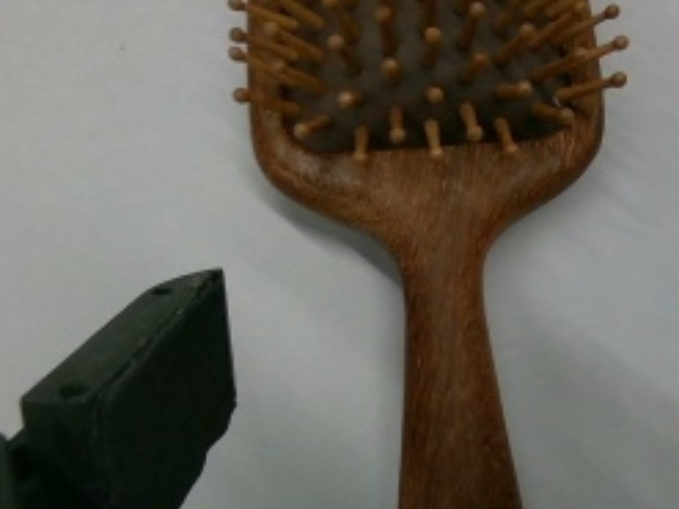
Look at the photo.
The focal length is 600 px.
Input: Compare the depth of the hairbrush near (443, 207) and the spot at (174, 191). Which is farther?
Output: spot at (174, 191)
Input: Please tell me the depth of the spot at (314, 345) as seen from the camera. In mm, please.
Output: 141
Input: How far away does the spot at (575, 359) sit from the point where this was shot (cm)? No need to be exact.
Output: 13
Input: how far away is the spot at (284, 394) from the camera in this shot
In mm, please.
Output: 139
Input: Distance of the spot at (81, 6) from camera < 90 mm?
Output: no
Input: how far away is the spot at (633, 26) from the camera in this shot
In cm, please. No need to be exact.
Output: 15
